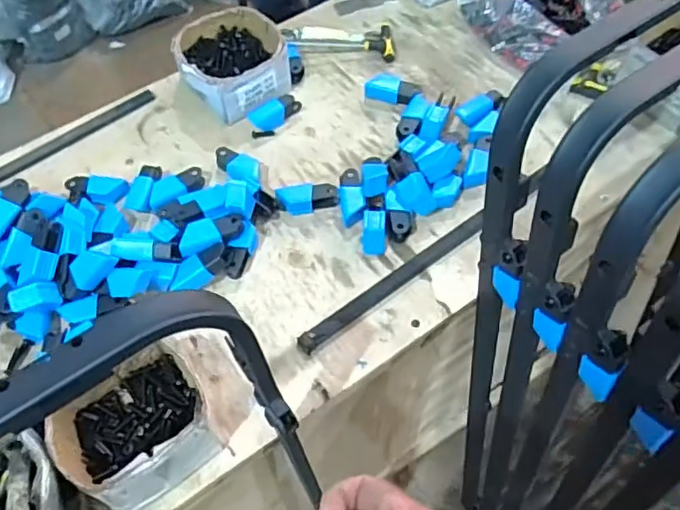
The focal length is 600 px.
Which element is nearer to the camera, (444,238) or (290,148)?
(444,238)

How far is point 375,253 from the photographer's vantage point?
783 mm

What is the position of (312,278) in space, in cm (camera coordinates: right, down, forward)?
(-3.7, 3.0, 78.0)

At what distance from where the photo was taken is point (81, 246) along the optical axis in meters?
0.727

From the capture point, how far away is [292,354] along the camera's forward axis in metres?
0.715

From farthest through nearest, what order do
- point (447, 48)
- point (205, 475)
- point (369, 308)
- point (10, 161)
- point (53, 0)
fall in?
point (53, 0)
point (447, 48)
point (10, 161)
point (369, 308)
point (205, 475)

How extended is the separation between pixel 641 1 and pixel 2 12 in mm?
2251

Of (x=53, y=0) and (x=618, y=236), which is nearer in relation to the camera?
(x=618, y=236)

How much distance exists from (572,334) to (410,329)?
0.637ft

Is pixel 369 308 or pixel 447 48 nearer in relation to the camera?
pixel 369 308

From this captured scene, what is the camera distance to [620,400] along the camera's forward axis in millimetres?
593

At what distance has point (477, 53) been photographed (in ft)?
3.450

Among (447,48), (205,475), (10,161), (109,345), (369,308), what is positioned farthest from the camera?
(447,48)

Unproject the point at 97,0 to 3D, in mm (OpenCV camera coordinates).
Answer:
(-936, -984, 2265)

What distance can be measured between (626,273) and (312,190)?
441 mm

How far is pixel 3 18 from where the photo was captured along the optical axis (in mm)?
2128

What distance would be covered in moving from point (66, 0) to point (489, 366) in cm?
219.3

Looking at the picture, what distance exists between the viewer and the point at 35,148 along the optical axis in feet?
2.962

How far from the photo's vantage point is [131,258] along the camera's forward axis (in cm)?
74.9

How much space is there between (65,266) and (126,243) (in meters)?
0.080

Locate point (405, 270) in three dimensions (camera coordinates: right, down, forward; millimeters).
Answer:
(85, 20, 779)

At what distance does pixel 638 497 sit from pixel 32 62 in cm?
239.8

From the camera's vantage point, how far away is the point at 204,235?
30.12 inches
